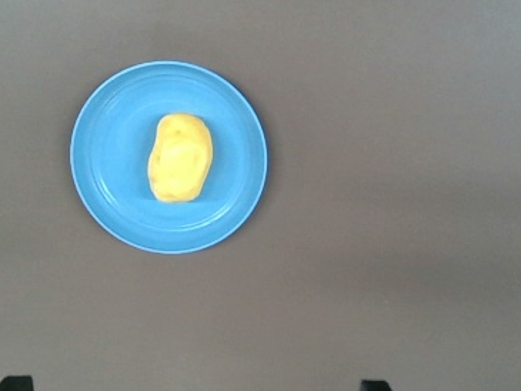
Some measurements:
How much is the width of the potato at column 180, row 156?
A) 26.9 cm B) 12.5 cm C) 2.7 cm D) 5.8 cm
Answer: D) 5.8 cm
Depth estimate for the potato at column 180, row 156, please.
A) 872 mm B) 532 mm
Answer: B) 532 mm
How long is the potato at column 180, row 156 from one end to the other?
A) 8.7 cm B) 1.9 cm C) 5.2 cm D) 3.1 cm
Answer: A) 8.7 cm
